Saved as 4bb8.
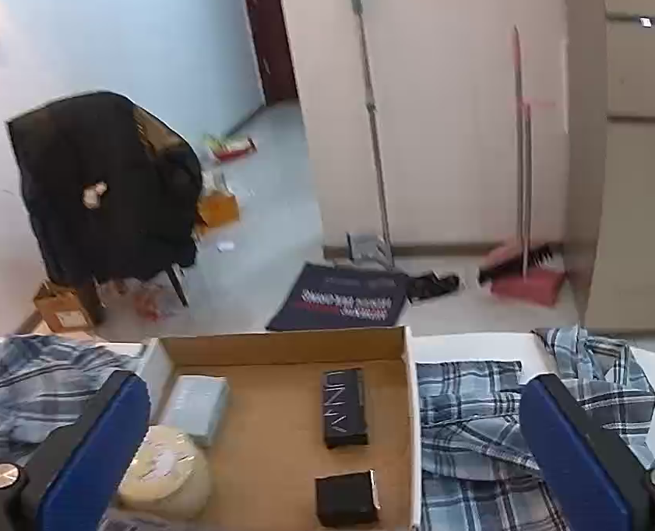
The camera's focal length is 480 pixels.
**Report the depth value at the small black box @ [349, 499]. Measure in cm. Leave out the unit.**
28.7

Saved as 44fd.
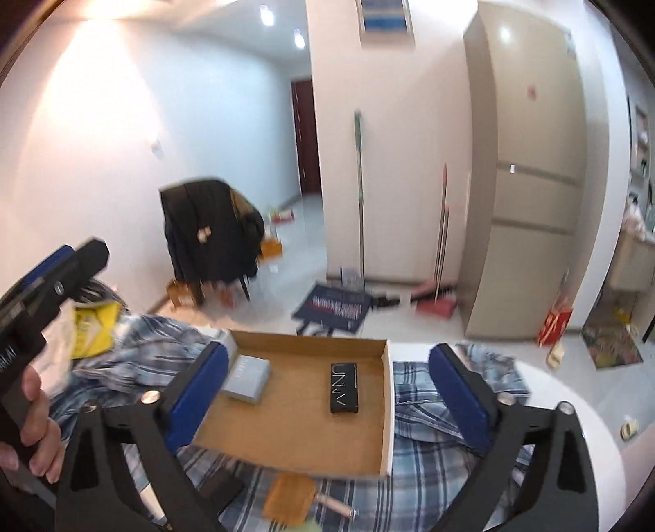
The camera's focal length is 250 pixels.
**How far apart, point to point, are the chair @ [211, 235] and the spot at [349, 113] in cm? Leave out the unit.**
108.1

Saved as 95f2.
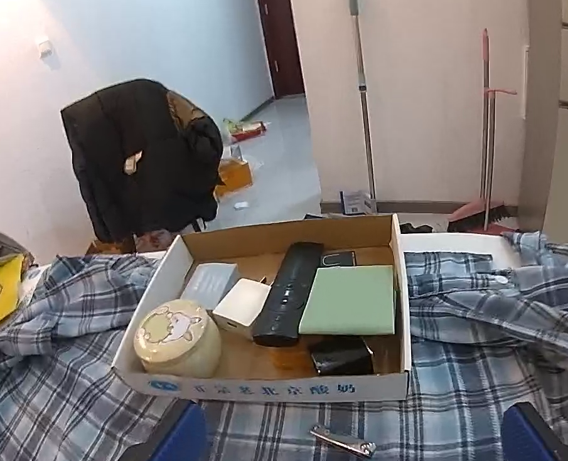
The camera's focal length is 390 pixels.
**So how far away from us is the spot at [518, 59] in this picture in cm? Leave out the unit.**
121.8

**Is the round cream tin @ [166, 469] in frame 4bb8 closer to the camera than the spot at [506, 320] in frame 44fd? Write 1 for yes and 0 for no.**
1

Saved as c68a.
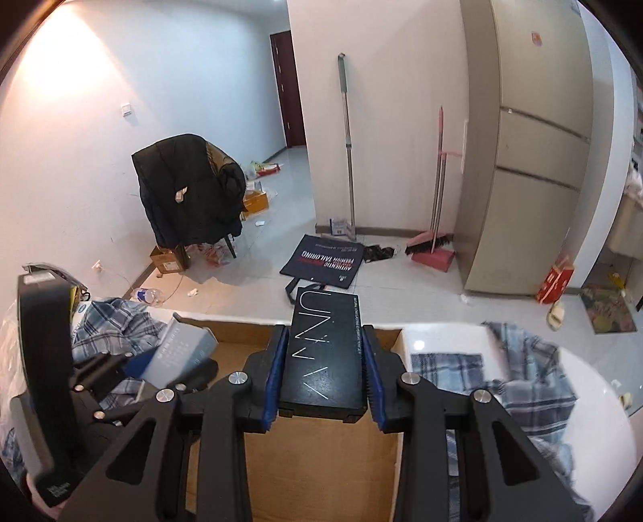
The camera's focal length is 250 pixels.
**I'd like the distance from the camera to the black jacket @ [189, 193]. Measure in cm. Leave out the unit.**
112.9

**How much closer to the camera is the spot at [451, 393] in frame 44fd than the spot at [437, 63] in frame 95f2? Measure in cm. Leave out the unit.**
128.1

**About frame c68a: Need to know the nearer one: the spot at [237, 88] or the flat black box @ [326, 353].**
flat black box @ [326, 353]

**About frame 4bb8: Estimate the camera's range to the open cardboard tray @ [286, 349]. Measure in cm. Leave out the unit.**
42.7

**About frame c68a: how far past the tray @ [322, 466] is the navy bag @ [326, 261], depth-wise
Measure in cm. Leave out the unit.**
134.0

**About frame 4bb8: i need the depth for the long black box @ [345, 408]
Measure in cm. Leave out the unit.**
36.5

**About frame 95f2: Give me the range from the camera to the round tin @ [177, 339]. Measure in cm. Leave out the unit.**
28.6

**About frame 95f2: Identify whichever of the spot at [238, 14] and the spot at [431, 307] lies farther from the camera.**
spot at [238, 14]

